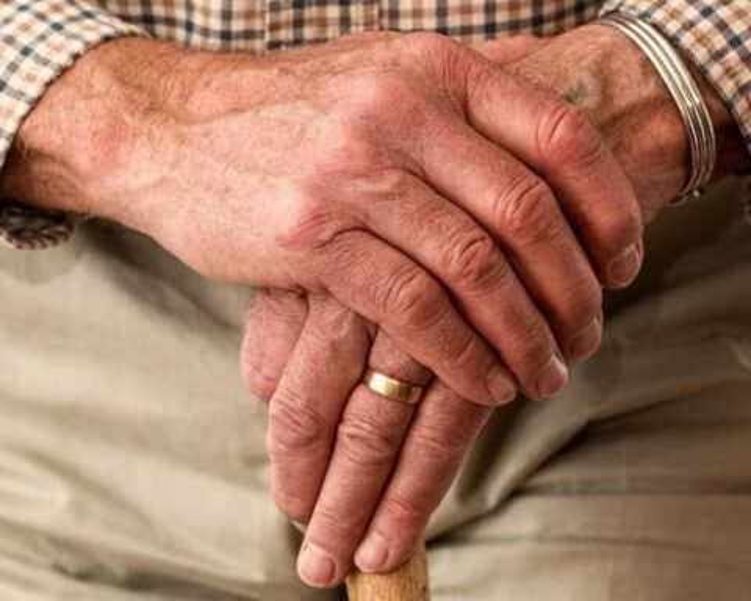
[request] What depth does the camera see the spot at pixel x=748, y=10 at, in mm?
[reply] 802
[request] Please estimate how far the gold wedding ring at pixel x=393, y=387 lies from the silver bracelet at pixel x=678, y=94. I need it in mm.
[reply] 152
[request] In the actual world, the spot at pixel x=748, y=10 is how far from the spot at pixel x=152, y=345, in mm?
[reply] 275
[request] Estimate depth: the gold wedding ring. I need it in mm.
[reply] 761
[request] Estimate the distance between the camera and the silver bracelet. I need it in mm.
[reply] 789
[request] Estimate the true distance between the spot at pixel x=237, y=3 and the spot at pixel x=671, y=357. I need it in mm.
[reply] 226
